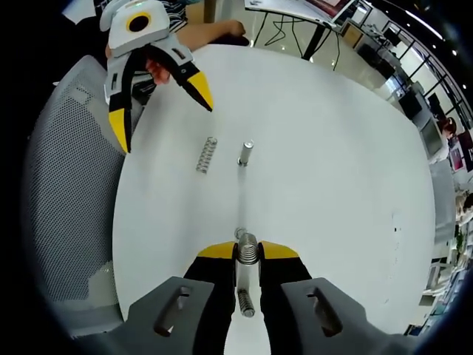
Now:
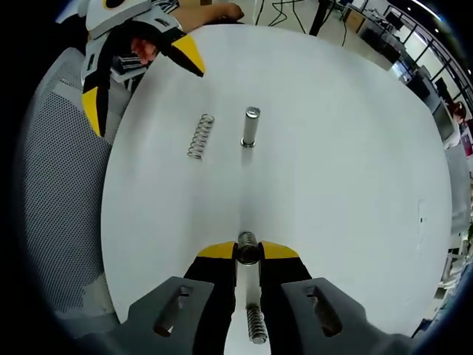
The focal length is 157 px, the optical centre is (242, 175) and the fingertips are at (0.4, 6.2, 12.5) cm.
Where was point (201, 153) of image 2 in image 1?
[206, 168]
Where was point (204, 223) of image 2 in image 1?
[207, 225]
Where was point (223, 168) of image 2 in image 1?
[223, 182]
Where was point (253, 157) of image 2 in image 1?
[248, 173]
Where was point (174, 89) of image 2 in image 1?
[181, 109]
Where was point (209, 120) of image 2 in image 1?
[213, 142]
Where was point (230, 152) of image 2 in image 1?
[229, 169]
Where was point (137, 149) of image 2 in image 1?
[149, 162]
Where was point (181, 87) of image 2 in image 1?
[188, 108]
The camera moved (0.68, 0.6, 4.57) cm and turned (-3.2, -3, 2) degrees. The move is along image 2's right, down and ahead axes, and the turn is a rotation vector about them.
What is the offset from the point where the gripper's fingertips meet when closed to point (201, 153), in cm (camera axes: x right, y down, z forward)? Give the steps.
Match in image 1: (206, 168)
Lens distortion: too large to triangulate
Depth by eye ≈ 16.7 cm
Right of the camera ≈ -4.5 cm
Down from the camera ≈ -2.4 cm
From the fingertips = (right, down, depth) − fingertips = (-4.5, -2.4, 16.7) − (0.4, 6.2, 12.5) = (-4.9, -8.6, 4.2) cm
Between the fingers? no
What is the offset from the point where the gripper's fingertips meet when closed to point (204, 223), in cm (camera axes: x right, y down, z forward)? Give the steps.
Match in image 1: (207, 225)
Lens distortion: small
Corrected for the turn = (207, 225) rotated by (3.2, 3, -2) degrees = (218, 216)
Parallax in x = 218 − 204 = 14 px
Pixels from centre = 218 − 242 = -24 px
Depth = (focal length × move right − pixels from centre × move ahead) ÷ parallax = (157 × 0.68 − (-24) × 4.57) ÷ 14 = (106.76 − (-109.68)) ÷ 14 = 216.44 ÷ 14 = 15.5 cm
Right of the camera ≈ -4.0 cm
Down from the camera ≈ 5.1 cm
From the fingertips = (right, down, depth) − fingertips = (-4.0, 5.1, 15.5) − (0.4, 6.2, 12.5) = (-4.4, -1.1, 3.0) cm
Between the fingers? no
